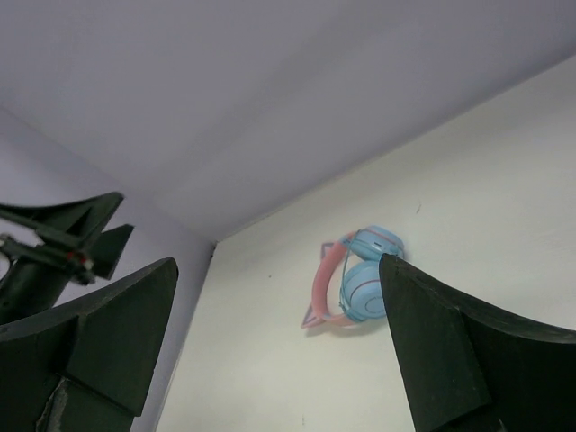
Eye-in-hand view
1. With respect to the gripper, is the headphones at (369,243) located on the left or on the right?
Right.
